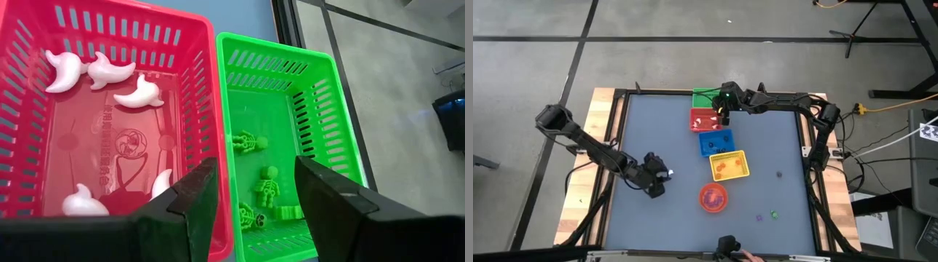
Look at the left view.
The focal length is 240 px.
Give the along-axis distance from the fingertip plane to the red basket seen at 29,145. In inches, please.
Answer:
Roughly 1.1 inches
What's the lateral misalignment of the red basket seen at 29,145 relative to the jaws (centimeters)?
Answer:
12.6 centimeters left
